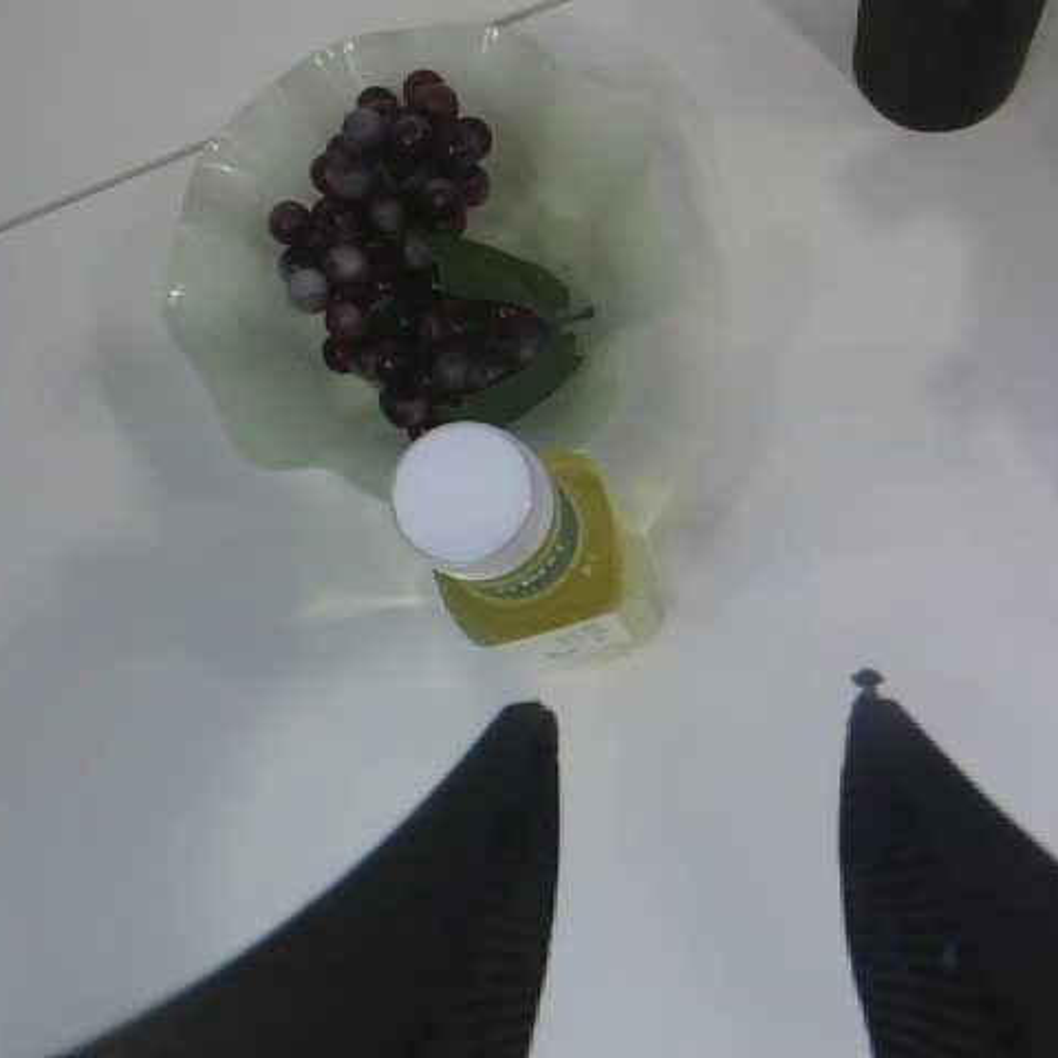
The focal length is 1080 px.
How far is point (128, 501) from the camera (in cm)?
50.6
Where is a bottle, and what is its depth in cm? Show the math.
Location: (538, 574)
Edges: (442, 592), (607, 494)
Apparent size = sqrt((607 - 442)^2 + (592 - 494)^2) = 192 px
True size: about 6.1 cm
Distance = focal length * true size / apparent size = 1080 * 6.1 / 192 = 34.3 cm
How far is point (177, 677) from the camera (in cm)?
48.4
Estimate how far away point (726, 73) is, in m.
0.54
